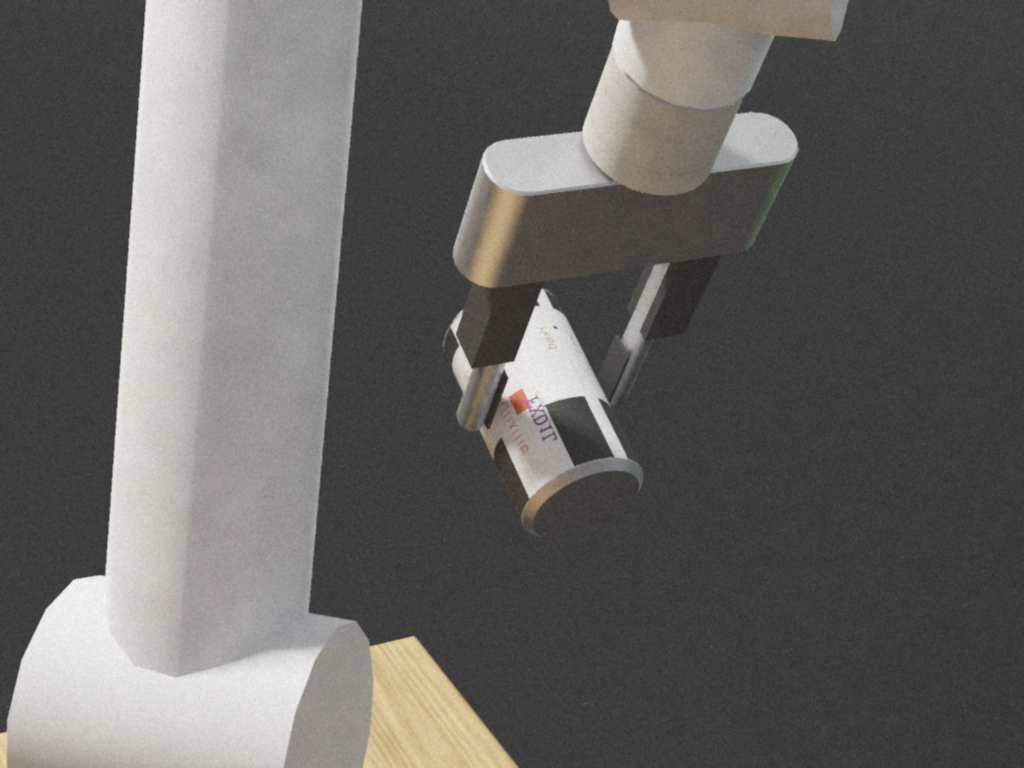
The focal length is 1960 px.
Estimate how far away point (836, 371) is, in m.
2.795
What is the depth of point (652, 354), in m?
2.833
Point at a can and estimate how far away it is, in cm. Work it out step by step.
Pixel: (555, 432)
Edges: (489, 449), (602, 392)
Apparent span = sqrt((602 - 489)^2 + (449 - 392)^2) = 127 px
Physical span: about 6.4 cm
Distance from the camera = focal length * physical span / apparent span = 1960 * 6.4 / 127 = 98.8 cm
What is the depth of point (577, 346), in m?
1.018
